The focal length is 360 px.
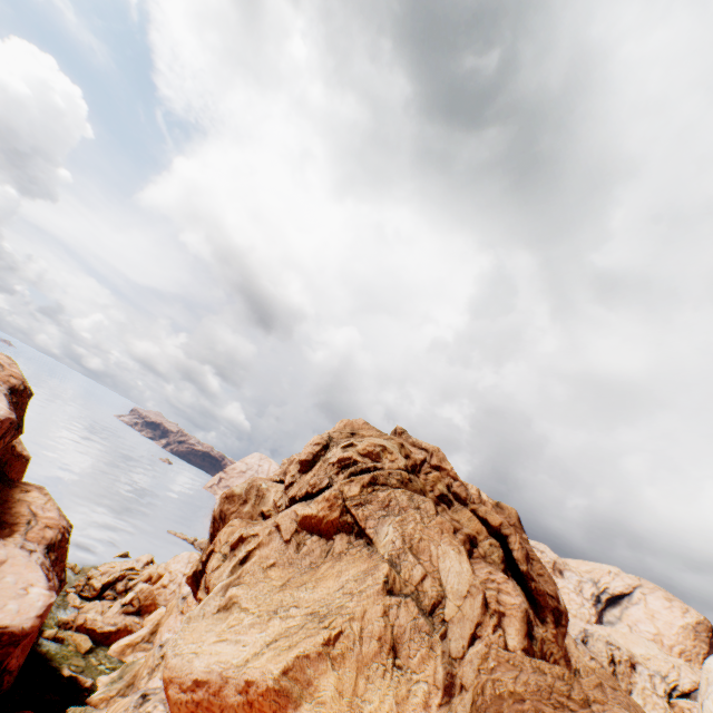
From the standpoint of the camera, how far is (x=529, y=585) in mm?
34000

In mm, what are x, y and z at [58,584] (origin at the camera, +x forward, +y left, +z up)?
(29812, 24921, -19052)

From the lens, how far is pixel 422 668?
22719 mm

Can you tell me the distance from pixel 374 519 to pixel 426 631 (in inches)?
320

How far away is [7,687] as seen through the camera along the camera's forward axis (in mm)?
25625

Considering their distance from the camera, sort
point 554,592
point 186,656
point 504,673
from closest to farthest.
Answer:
1. point 186,656
2. point 504,673
3. point 554,592

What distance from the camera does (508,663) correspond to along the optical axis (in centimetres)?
2472

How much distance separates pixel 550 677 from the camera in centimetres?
2364

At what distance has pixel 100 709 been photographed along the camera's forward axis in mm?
26672

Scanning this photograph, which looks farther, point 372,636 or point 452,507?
point 452,507

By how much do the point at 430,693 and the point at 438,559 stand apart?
822cm

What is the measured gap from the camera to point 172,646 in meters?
22.1

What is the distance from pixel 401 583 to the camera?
2616 cm

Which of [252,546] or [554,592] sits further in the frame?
[554,592]

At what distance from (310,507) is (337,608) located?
8.17 meters

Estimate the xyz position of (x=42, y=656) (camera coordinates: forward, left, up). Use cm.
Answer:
(3575, 3145, -3011)

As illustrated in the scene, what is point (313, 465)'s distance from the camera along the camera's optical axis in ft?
114

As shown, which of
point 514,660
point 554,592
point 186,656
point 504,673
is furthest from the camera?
point 554,592

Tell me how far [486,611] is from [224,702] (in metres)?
19.2

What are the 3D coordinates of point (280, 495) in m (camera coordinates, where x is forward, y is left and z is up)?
(35.34, 7.57, -13.75)

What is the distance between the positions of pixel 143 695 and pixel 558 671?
28470 millimetres

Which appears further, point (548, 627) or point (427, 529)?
point (548, 627)

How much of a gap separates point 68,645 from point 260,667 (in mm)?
36332
